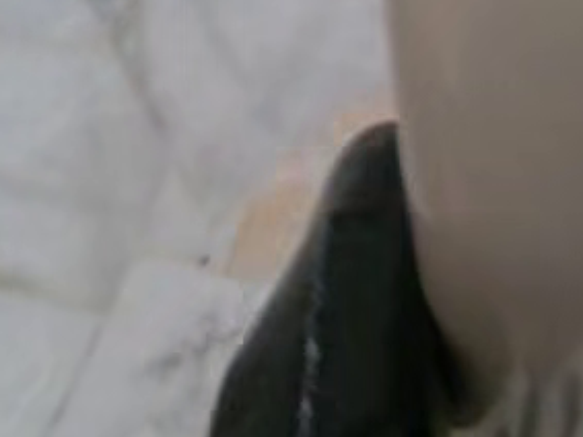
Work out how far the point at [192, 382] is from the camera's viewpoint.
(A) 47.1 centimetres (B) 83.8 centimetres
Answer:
B
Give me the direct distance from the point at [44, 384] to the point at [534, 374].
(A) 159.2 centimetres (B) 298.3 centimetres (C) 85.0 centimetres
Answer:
C
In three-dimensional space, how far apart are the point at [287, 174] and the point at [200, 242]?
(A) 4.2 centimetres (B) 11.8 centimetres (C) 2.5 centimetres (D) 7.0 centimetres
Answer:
B
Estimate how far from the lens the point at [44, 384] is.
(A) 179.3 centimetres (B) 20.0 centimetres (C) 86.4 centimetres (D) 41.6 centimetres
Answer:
C
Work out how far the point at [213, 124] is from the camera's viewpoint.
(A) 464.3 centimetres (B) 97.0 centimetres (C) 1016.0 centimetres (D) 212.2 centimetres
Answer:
B
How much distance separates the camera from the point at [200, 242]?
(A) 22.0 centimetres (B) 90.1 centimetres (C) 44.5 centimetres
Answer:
B
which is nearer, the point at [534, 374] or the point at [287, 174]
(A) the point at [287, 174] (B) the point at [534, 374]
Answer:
B
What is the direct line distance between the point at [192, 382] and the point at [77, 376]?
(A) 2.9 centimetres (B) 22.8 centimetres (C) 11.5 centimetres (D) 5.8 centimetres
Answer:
C
